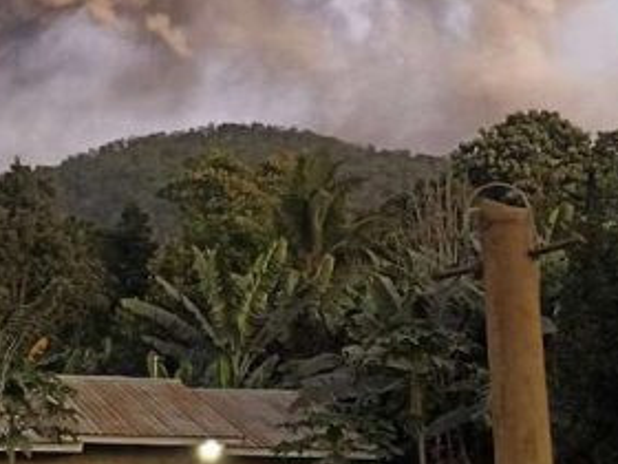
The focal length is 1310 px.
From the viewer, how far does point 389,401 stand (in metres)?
16.6

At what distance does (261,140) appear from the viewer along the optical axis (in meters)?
71.0

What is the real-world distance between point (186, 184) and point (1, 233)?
5.98 meters

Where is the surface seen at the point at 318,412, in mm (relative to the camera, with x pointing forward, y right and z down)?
(15596, 97, 2084)

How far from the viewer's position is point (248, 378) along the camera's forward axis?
21.6m

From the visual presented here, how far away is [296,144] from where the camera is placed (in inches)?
2798

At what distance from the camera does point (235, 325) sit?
73.1ft

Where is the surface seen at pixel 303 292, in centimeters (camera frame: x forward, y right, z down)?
(2408, -12, 109)

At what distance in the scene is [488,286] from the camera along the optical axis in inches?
189

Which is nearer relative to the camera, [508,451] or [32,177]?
[508,451]

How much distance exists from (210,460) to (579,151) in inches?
776

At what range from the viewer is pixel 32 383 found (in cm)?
1277

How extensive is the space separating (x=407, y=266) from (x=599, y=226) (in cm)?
889

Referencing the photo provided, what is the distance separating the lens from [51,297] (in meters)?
30.2

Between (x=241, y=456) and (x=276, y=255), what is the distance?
9717 millimetres

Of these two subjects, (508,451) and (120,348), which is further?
(120,348)

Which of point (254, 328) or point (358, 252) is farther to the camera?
point (358, 252)

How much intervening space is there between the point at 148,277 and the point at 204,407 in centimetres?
1624

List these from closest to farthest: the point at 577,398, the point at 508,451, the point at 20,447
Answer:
the point at 508,451, the point at 577,398, the point at 20,447

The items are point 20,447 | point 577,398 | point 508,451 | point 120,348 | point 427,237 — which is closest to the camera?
point 508,451

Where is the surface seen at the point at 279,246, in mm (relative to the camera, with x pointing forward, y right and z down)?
(24878, -569, 267)

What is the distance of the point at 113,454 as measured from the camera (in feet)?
50.5

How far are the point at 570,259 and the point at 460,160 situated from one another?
22.5 meters
